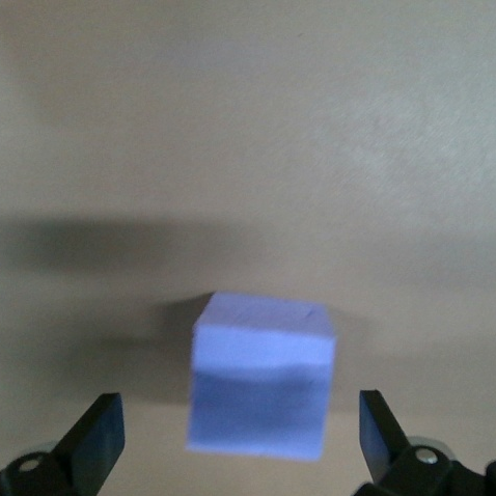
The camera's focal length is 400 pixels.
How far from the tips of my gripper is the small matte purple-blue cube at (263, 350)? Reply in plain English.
Straight-line range from the fingertips to the small matte purple-blue cube at (263, 350): 2.1 cm.
